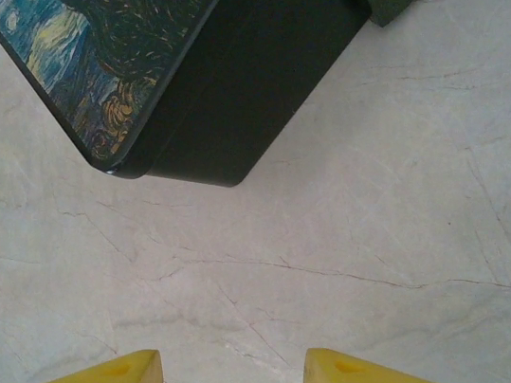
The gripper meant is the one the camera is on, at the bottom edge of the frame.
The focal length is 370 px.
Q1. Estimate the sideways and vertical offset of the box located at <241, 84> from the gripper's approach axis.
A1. 0.4 cm to the right and 5.9 cm up

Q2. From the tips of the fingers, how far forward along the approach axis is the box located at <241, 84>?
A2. 8.3 cm

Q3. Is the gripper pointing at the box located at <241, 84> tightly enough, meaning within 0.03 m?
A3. no

